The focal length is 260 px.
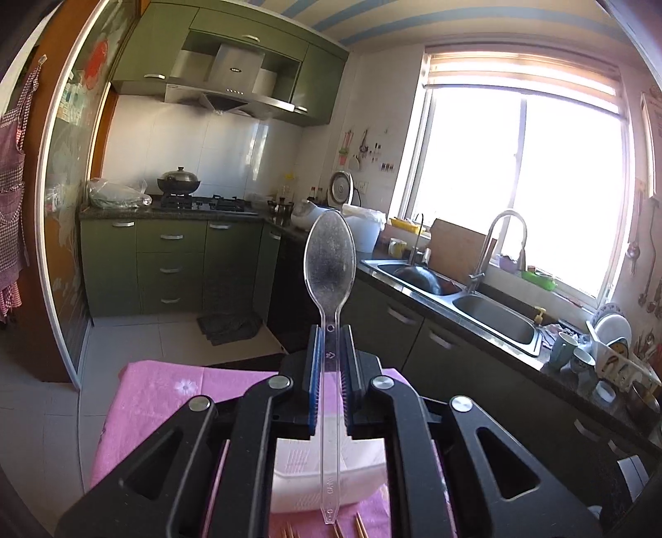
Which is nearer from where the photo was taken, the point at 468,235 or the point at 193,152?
the point at 468,235

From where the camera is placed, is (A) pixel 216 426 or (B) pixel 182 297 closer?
(A) pixel 216 426

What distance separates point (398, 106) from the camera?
1.45 meters

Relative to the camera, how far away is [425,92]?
136.5 centimetres

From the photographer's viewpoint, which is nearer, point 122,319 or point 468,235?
point 468,235

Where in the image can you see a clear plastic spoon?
[330,253]

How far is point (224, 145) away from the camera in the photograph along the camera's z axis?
1.80 meters

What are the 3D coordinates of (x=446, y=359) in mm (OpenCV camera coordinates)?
(378, 284, 721)

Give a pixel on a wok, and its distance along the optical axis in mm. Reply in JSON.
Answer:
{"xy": [179, 179], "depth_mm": 1373}

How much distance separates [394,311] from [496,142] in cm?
116.1

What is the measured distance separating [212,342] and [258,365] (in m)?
0.36

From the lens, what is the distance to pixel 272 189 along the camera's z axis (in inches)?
87.50

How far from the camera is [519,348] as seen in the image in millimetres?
586

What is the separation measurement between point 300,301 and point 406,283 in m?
0.65

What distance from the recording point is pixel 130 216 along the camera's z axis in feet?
3.74

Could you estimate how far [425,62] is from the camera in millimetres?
1260

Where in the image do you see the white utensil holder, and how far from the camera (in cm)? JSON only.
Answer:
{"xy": [298, 476], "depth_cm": 15.2}

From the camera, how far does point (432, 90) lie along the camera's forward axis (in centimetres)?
134.9

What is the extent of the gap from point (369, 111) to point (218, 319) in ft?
6.39

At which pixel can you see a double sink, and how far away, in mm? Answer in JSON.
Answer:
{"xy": [476, 306], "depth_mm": 1012}

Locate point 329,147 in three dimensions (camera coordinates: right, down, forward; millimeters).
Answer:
(3, -1013, 1916)
